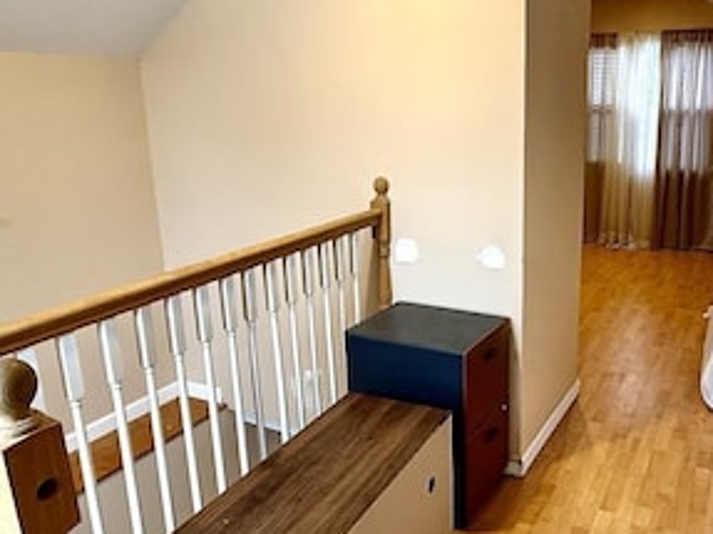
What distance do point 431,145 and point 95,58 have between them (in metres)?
1.69

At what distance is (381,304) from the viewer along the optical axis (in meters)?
2.69

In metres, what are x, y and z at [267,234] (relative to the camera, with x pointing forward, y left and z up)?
(3.05, 0.38, 0.16)

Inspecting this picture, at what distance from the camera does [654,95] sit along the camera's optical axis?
5.58 meters

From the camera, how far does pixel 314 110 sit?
2724 mm

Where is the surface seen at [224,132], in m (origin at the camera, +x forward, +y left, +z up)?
(3.05, 0.57, 0.63)

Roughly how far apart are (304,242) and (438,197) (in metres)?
0.59

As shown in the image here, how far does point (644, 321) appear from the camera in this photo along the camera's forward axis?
13.5 feet

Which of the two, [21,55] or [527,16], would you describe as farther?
[21,55]

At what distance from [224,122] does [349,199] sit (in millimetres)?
750

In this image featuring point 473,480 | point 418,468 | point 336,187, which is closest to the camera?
point 418,468

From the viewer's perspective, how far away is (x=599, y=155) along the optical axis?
604 centimetres

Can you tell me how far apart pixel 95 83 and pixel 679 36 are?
4.88 m

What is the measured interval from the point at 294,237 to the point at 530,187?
905 mm

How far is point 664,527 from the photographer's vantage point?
7.15ft

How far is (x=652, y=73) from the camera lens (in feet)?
18.2

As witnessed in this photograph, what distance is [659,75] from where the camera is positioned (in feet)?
18.1

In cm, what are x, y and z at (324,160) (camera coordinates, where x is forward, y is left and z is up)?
(276, 11, 47)

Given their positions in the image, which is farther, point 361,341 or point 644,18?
point 644,18

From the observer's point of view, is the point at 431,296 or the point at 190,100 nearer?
the point at 431,296

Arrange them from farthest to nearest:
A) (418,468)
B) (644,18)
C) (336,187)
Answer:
1. (644,18)
2. (336,187)
3. (418,468)

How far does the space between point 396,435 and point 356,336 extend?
458 millimetres

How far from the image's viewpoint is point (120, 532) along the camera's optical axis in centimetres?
309
